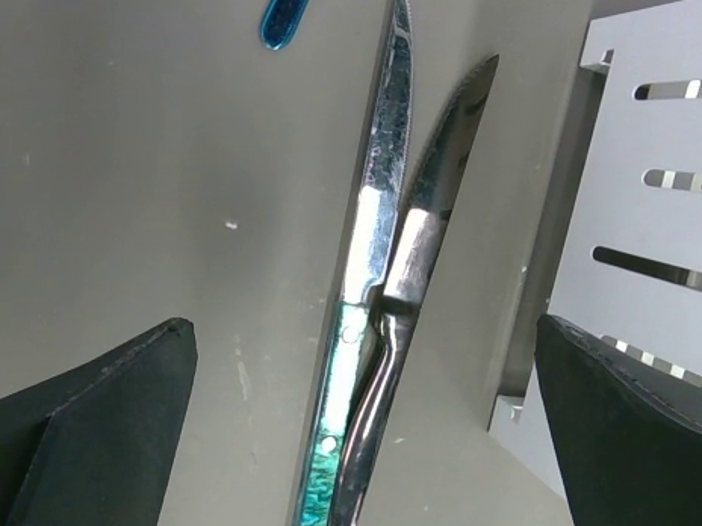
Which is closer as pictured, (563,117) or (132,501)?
(132,501)

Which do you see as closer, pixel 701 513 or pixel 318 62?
pixel 701 513

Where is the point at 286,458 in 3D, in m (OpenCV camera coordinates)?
(-0.026, 0.080, 0.241)

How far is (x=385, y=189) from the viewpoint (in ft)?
0.742

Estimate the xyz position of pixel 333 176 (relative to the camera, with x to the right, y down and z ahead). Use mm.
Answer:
(-6, -33, 222)

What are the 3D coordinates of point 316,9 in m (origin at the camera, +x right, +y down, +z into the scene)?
(-0.012, -0.089, 0.206)

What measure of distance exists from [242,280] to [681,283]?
150mm

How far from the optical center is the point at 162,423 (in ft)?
0.419

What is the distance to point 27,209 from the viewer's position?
0.624 ft

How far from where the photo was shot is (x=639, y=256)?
0.204 m

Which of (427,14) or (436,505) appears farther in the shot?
(436,505)

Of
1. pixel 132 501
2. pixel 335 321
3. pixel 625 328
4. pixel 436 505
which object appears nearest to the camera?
pixel 132 501

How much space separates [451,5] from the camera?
222 millimetres

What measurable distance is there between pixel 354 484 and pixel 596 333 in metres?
0.115

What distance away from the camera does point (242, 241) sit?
0.708ft

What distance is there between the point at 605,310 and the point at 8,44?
21.8 cm

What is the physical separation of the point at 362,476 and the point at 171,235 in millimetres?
127

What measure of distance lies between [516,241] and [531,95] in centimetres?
6.1

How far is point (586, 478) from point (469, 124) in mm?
153

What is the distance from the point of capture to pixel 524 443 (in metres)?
0.251

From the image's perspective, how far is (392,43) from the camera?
0.709 ft

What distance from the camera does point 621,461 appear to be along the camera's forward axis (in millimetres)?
99

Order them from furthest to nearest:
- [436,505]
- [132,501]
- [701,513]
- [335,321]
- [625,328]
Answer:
1. [436,505]
2. [335,321]
3. [625,328]
4. [132,501]
5. [701,513]
